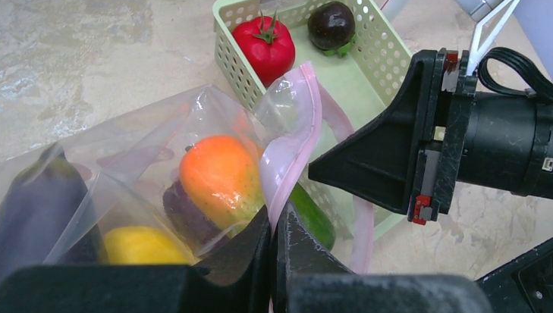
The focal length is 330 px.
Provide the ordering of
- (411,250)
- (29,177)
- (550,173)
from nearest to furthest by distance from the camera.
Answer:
(550,173) → (29,177) → (411,250)

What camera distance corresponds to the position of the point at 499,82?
56.2 cm

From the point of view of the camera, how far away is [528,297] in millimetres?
419

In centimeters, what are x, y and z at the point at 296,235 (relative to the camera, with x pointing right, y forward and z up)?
(0.6, 10.0, -2.4)

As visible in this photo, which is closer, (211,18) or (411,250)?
(411,250)

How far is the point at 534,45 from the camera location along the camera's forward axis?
668 millimetres

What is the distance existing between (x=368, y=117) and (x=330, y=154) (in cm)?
24.2

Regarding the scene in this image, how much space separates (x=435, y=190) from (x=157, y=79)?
0.328 meters

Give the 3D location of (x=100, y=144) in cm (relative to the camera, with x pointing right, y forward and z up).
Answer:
(-17.9, 34.1, 1.3)

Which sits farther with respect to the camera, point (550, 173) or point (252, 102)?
point (252, 102)

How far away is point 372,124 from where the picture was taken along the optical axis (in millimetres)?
206

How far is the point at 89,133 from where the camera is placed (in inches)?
13.57

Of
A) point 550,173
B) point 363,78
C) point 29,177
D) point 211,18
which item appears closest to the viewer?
point 550,173

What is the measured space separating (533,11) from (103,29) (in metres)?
0.817

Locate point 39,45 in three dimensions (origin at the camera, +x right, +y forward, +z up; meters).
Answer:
(-0.255, 0.363, 0.120)

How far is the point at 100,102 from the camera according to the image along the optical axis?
0.362m

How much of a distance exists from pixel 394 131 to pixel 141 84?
0.299m

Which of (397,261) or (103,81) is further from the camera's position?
(397,261)

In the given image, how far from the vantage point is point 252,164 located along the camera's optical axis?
0.212 meters

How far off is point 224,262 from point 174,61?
369mm

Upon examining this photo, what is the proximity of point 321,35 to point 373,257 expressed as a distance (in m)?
0.291

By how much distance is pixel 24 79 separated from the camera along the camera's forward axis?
1.143 feet

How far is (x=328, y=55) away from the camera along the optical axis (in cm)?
45.9
